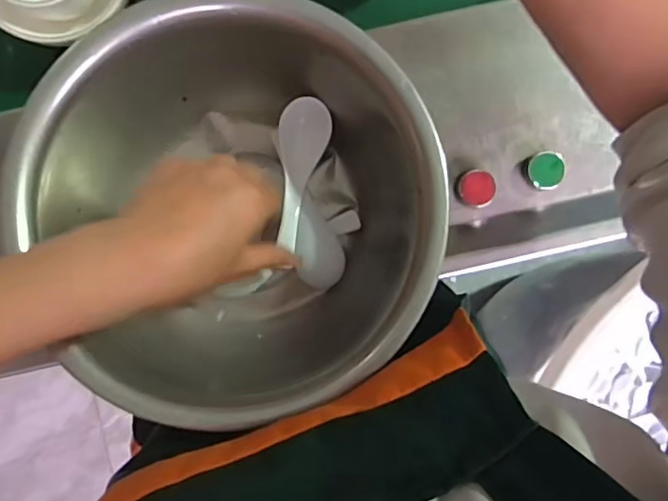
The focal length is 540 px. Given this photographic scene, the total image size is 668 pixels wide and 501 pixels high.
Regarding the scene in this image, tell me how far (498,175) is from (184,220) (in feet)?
0.82

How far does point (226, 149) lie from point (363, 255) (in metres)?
0.13

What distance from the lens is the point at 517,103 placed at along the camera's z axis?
0.41 meters

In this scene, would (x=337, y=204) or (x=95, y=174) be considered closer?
(x=95, y=174)

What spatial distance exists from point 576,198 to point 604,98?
138 millimetres

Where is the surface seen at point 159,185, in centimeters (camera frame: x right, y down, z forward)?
(-9.4, -3.5, 28.9)

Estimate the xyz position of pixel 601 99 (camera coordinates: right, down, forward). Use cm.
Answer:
(14.7, -8.3, 30.7)

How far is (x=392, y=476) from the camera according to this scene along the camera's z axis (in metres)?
0.22

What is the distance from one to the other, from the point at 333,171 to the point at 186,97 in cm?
11.7

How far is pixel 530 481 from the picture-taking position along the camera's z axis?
20.2 centimetres

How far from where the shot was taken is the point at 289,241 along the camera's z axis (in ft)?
1.25

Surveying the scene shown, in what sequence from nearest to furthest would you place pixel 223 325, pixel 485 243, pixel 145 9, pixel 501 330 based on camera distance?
pixel 145 9, pixel 223 325, pixel 485 243, pixel 501 330

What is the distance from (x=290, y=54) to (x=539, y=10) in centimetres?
17.0

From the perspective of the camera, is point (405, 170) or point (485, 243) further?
point (485, 243)

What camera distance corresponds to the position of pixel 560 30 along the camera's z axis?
0.970ft

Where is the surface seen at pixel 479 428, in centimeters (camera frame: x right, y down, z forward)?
(6.0, 7.4, 23.0)

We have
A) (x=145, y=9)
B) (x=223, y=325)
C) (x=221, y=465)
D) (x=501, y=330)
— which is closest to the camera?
(x=221, y=465)

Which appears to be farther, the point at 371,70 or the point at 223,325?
the point at 223,325

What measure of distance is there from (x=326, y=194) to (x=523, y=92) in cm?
16.6

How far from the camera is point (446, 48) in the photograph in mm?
405

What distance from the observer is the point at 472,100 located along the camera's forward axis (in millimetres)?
415

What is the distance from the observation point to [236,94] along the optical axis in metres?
0.40

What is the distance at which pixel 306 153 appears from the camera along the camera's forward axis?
385 millimetres
